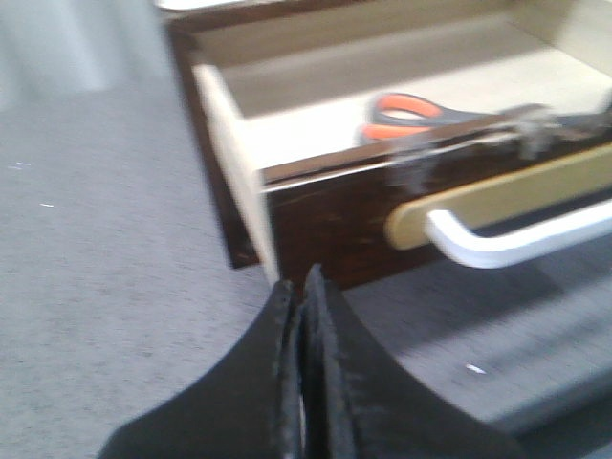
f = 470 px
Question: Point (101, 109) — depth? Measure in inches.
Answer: Roughly 25.8 inches from the viewpoint.

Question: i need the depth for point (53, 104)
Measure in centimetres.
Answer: Maybe 67.9 centimetres.

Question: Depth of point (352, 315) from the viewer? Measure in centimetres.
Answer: That's 9.4 centimetres.

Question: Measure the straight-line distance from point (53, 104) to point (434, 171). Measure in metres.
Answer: It's about 0.651 metres.

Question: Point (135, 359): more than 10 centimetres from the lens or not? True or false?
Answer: True

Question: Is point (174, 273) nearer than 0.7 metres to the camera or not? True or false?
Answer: True

